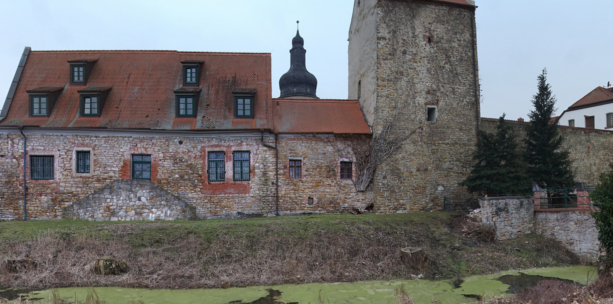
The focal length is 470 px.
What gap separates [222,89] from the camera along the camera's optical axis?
2105cm

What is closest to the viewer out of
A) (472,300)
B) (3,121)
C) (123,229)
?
(472,300)

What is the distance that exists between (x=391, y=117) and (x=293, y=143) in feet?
14.1

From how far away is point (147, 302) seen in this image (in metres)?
10.6

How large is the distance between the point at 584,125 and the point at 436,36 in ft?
64.9

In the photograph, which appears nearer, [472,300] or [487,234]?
[472,300]

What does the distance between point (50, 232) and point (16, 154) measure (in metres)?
5.49

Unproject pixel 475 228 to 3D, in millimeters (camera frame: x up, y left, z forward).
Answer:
(-2811, -6200, 17699)

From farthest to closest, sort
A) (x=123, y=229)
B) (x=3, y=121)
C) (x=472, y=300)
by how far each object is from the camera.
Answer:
(x=3, y=121), (x=123, y=229), (x=472, y=300)

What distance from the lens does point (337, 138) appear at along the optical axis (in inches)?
799

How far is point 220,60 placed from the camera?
72.6ft

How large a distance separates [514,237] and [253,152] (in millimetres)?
10553

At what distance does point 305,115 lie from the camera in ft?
69.0

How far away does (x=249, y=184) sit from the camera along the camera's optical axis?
19549mm

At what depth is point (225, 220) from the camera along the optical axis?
16.7 metres

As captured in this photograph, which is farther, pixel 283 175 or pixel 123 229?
pixel 283 175

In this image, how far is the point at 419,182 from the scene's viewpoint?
20257 millimetres

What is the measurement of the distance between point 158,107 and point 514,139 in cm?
1590

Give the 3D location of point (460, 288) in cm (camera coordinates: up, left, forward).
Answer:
(-352, -395, 1238)

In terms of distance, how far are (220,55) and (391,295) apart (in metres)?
14.9

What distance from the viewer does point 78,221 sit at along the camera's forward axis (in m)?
16.7

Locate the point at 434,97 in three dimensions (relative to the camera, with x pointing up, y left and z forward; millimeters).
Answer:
(2403, -5511, 20720)

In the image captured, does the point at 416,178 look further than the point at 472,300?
Yes
